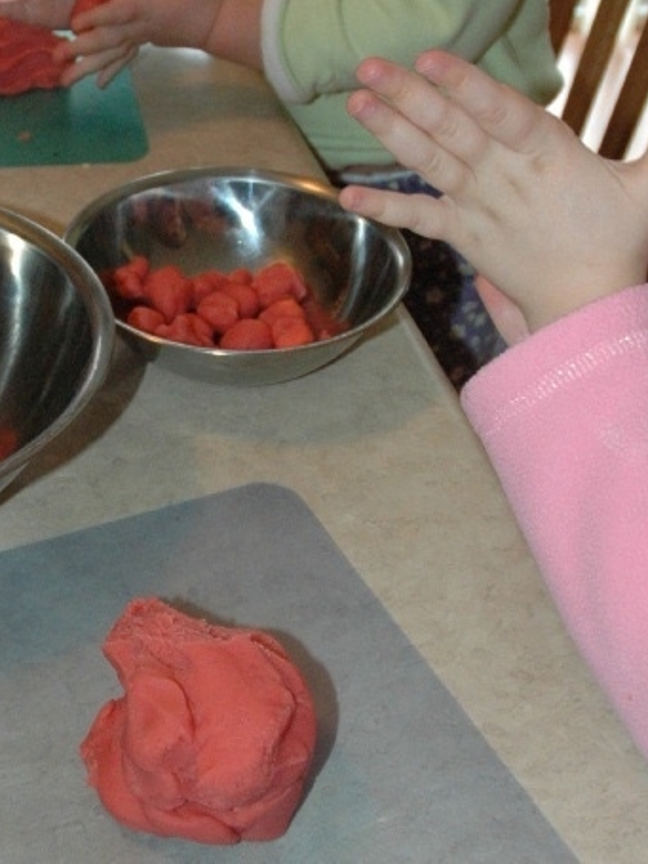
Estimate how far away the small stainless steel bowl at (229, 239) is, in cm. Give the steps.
Edges: (66, 241), (405, 241)
True size ≈ 22.8 cm
Apparent size = 405 - 66 = 339 px
Focal length ≈ 1250 px
Distance = focal length × true size / apparent size = 1250 × 22.8 / 339 = 84.1 cm
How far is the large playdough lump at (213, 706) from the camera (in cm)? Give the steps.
Edges: (160, 599), (160, 837)
True size ≈ 9.3 cm
Apparent size = 837 - 599 = 238 px
Distance = focal length × true size / apparent size = 1250 × 9.3 / 238 = 48.8 cm
